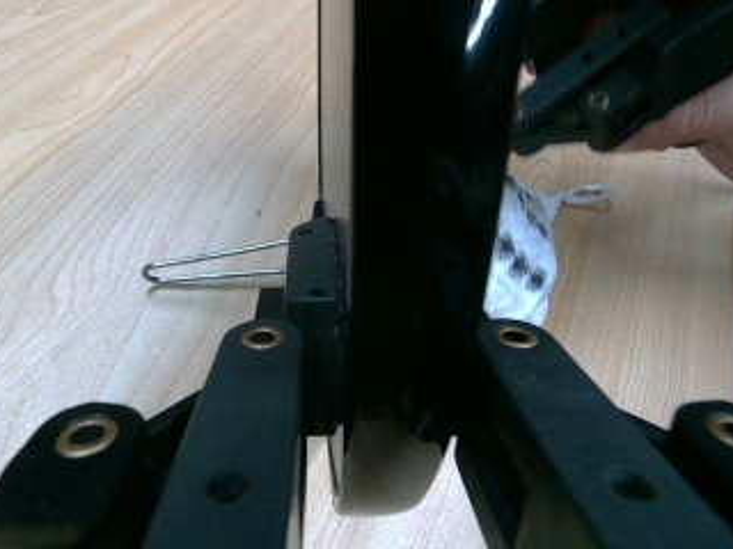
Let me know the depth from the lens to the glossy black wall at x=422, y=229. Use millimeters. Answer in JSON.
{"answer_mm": 61}

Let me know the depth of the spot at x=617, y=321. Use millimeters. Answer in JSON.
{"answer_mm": 248}

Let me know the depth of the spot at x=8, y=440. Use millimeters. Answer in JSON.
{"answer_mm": 159}

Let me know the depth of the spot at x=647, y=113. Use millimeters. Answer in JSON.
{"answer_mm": 146}

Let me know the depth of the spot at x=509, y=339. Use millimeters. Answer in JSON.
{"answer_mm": 82}

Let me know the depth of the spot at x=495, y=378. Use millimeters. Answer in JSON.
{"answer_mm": 72}

